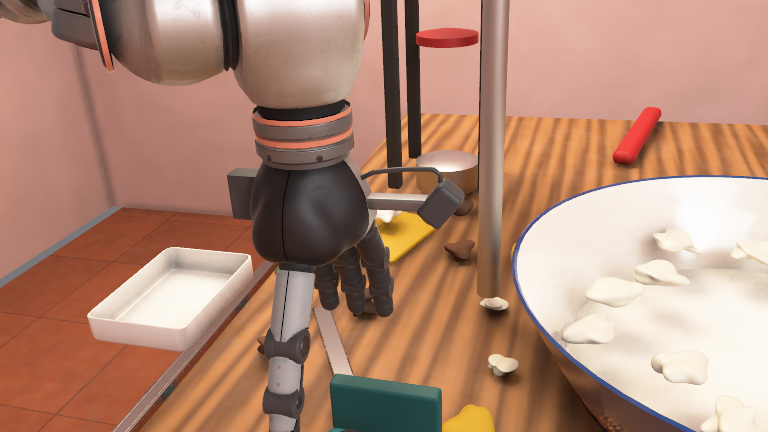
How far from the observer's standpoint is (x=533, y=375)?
2.236 feet

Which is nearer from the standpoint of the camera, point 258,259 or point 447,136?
point 447,136

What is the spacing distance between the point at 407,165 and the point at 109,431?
3.390 ft

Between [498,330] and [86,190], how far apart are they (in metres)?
2.46

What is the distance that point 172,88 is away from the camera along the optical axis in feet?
8.58

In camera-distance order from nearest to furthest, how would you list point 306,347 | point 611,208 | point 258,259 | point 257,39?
1. point 257,39
2. point 306,347
3. point 611,208
4. point 258,259

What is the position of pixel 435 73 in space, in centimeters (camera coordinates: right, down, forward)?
(18.1, -50.0, 231.2)

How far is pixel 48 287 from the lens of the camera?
2.31 m

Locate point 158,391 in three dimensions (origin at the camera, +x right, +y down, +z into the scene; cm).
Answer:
(-58.4, 45.5, 170.6)

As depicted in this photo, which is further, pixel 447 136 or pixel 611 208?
pixel 447 136

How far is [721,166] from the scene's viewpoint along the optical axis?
119.1 centimetres

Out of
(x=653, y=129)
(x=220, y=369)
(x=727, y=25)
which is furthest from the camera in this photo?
(x=727, y=25)

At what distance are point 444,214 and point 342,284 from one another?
0.15 metres

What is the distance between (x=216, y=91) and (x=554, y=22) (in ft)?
4.23

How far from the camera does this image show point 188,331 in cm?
73.5

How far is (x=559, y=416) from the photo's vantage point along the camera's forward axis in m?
0.62

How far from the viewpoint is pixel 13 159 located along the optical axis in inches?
94.26

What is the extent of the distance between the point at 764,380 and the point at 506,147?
75.9 cm

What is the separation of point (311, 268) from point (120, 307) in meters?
0.51

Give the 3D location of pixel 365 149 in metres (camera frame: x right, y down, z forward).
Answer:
(-0.070, -0.253, 2.505)

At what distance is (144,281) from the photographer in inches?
33.90

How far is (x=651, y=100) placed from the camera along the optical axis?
2.16 meters
